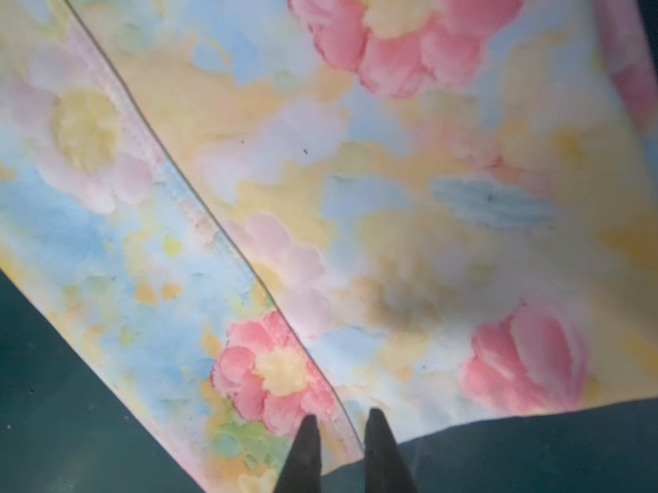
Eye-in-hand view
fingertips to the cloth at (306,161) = 3 in
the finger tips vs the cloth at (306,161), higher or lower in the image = lower
